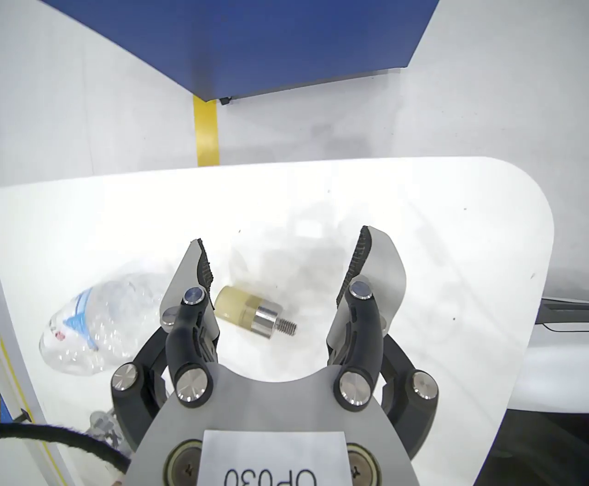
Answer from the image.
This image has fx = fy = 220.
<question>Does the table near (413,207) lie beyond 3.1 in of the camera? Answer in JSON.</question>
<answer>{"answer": true}</answer>
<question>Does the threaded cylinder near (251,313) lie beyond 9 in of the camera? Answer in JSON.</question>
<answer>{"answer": false}</answer>
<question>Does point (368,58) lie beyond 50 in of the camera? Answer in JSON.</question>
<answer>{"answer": false}</answer>
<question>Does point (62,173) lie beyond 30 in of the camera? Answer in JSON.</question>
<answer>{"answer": true}</answer>
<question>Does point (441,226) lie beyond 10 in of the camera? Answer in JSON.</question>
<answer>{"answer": false}</answer>
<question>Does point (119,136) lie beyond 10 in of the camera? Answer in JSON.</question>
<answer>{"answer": true}</answer>
